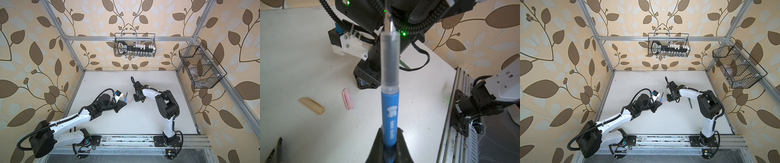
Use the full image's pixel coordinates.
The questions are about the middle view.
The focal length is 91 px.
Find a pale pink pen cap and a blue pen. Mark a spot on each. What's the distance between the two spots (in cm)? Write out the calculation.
Pale pink pen cap: pixel (348, 100), depth ≈ 24.3 cm
Blue pen: pixel (390, 110), depth ≈ 5.8 cm
Offset in the image plane ≈ 11.5 cm
Depth offset = 24.3 − 5.8 = 18.5 cm
Total distance = √(offset in the image plane² + depth offset²) = √(11.5² + 18.5²) = 21.8 cm
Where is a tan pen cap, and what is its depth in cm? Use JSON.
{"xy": [312, 103], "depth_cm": 21.4}
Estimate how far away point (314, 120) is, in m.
0.21
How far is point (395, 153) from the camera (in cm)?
7.3
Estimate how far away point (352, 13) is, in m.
0.13
